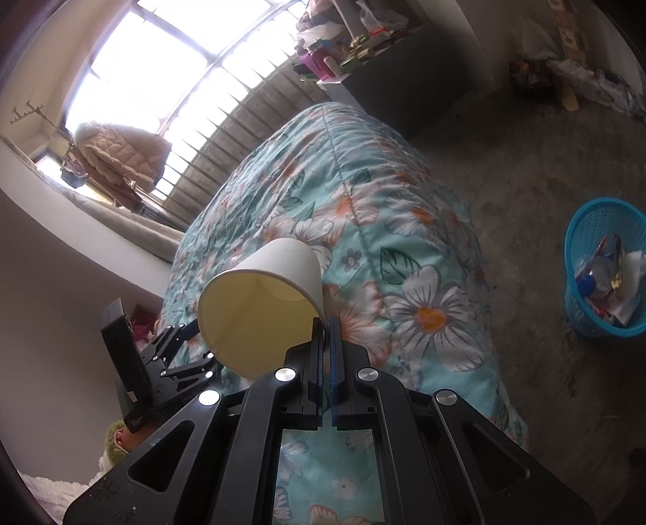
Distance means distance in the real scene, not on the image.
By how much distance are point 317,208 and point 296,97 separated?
217.8 centimetres

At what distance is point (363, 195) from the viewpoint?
201mm

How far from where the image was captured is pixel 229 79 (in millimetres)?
1557

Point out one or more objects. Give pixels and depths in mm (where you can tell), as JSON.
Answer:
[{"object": "dark cabinet", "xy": [403, 89], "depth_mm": 812}, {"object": "blue trash basket", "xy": [605, 270]}, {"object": "white paper cup", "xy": [266, 307], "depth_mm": 169}]

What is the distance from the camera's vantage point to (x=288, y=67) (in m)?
1.613

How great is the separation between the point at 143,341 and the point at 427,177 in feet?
4.922

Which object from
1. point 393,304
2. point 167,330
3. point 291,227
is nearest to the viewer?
point 393,304

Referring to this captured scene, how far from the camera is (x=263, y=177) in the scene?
35.2cm

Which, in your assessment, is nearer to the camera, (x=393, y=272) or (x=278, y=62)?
(x=393, y=272)

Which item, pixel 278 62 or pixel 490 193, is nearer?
pixel 490 193

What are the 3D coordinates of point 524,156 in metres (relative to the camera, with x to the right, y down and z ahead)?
(0.642, -0.358, 0.572)

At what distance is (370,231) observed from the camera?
177mm

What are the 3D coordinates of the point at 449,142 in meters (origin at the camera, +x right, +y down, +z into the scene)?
(0.475, -0.487, 0.814)

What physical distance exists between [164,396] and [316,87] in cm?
236.6

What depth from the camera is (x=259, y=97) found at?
1751 mm

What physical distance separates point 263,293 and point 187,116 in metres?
2.349

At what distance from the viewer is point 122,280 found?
3.313ft

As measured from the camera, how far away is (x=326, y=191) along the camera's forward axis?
0.242 m
